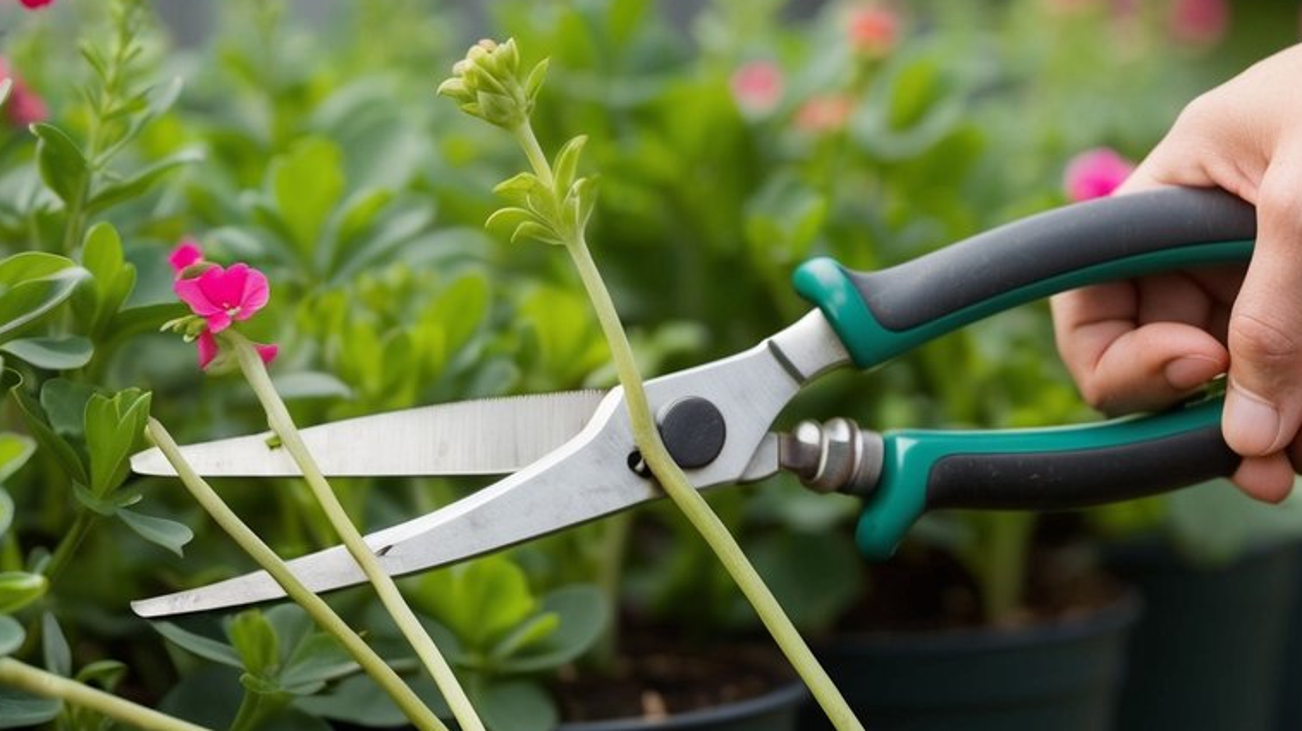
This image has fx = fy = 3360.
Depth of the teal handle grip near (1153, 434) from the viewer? roughly 24.2 inches
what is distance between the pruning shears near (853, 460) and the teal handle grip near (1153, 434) roughly 2.4 inches
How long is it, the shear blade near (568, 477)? roughly 5.0 inches
